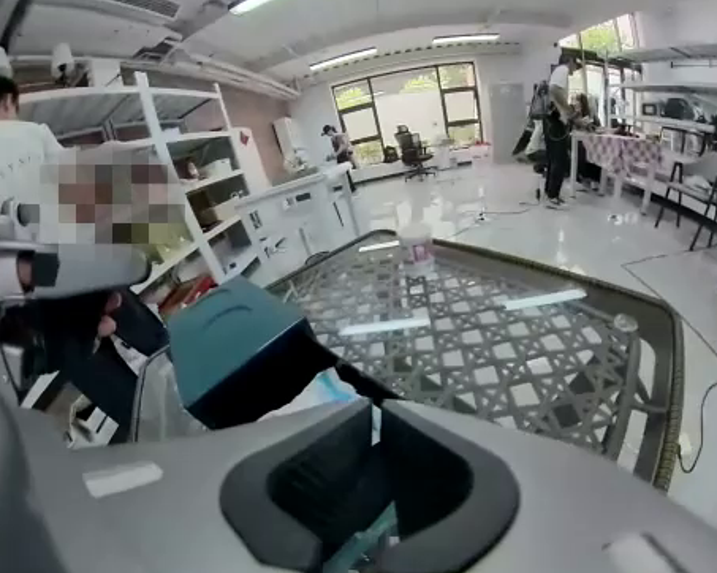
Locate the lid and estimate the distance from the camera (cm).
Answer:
(241, 326), 27.2 cm

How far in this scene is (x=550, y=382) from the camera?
185 millimetres

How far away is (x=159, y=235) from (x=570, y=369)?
2.020m

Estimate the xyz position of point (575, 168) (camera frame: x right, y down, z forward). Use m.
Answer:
(2.366, -1.313, 1.848)

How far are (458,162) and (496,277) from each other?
5.729 meters

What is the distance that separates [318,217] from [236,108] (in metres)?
3.466

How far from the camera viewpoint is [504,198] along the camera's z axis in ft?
8.155

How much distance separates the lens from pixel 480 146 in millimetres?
4442

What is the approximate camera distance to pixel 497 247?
1621mm

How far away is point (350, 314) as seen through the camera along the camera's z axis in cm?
37.0

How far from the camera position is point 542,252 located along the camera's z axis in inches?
55.15

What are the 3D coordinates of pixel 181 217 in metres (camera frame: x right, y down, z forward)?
(-1.363, -0.518, 1.576)

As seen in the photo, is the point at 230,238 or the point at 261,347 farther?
the point at 230,238

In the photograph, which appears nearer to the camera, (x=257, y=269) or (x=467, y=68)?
(x=257, y=269)

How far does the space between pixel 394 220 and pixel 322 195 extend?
1673 millimetres

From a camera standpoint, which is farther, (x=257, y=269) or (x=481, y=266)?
(x=257, y=269)

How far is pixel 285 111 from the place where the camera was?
460.1 centimetres

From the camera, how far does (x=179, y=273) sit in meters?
2.014
